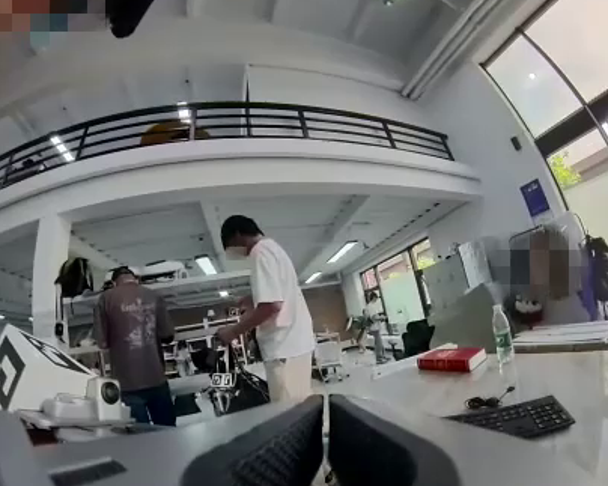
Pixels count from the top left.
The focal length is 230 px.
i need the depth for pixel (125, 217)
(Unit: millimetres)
2584 mm or so.
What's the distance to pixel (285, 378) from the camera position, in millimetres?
Its depth is about 1124 mm.
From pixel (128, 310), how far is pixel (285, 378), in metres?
1.040 m or so.
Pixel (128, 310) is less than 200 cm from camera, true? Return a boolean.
true
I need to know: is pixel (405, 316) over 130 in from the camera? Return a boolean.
true
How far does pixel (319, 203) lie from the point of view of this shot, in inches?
131.0 in from the camera.
